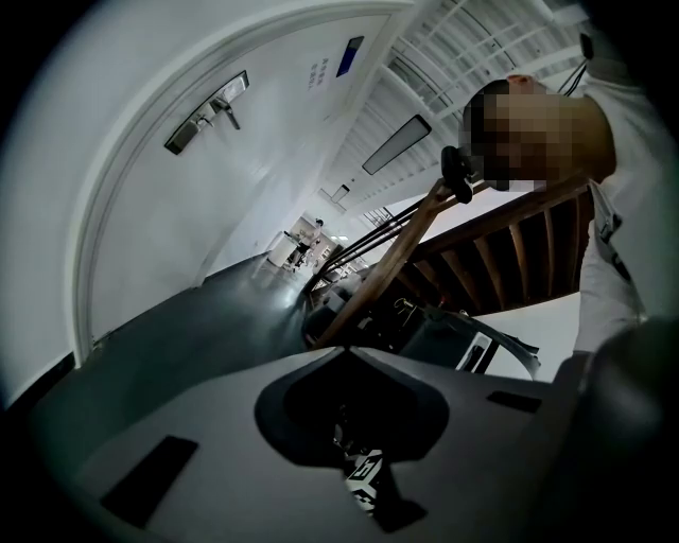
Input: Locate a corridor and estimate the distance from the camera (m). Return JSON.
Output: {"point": [212, 314], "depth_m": 0.99}
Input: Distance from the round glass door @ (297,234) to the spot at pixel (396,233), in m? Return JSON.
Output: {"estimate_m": null}
